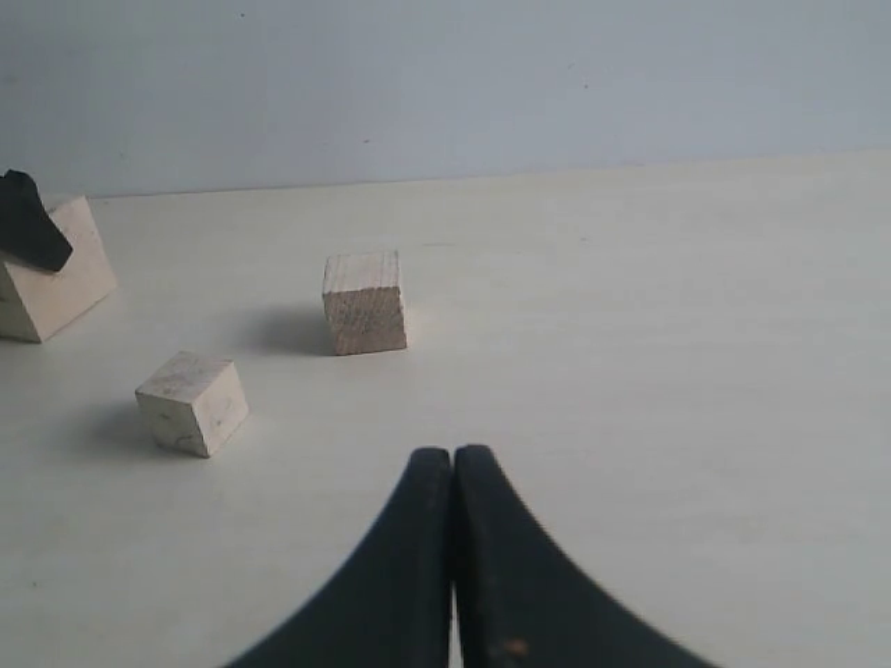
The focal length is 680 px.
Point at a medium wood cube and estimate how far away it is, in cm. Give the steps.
Location: (365, 301)
Edge pixels: (358, 251), (368, 353)
Size in pixels = √((368 − 358)² + (353 − 251)²) = 102 px
Physical size ≈ 6.9 cm
Depth = focal length × physical size / size in pixels = 680 × 6.9 / 102 = 46.0 cm
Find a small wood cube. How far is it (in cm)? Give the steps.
Location: (192, 401)
Edge pixels: (156, 440), (233, 363)
Size in pixels = √((233 − 156)² + (440 − 363)²) = 109 px
Physical size ≈ 6.1 cm
Depth = focal length × physical size / size in pixels = 680 × 6.1 / 109 = 38.1 cm
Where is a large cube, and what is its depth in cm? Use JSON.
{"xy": [49, 285], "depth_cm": 49.8}
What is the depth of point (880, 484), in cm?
33.4
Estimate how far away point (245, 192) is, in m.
0.703
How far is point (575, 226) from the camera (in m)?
0.580
